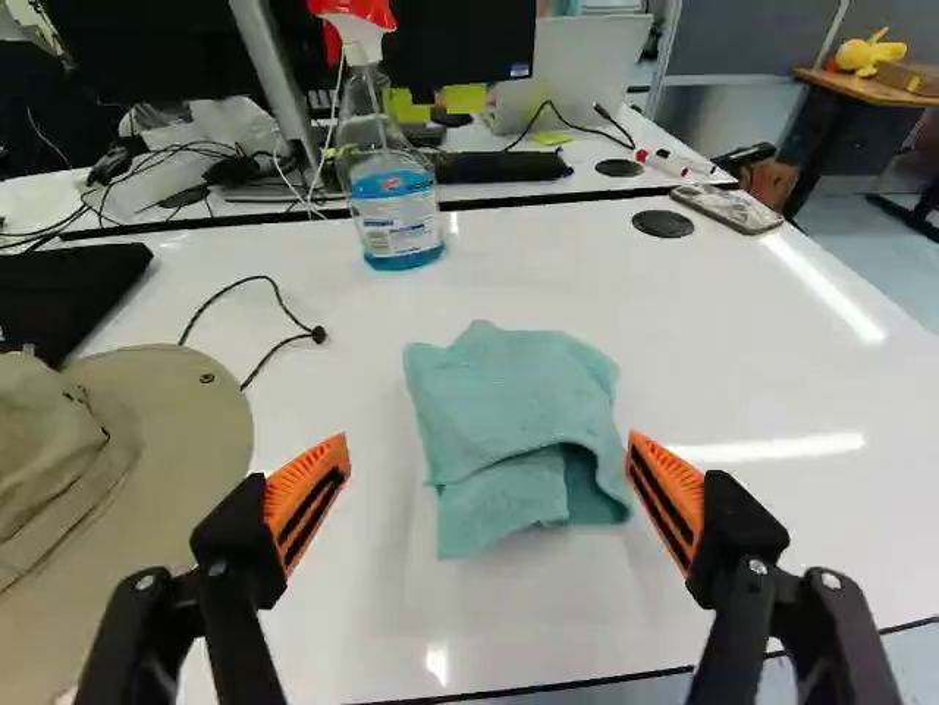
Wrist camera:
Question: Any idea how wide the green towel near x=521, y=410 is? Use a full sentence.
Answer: In reality, the green towel near x=521, y=410 is 5.1 in wide.

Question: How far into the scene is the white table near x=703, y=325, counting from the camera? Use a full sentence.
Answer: Along the camera's viewing axis, the white table near x=703, y=325 is 14.9 in out.

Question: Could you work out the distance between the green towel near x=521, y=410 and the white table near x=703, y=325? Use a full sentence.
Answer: As the crow flies, the green towel near x=521, y=410 to the white table near x=703, y=325 is 10.9 in.

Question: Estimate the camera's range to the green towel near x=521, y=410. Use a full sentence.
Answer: Looking through the camera, the green towel near x=521, y=410 is about 8.7 in away.

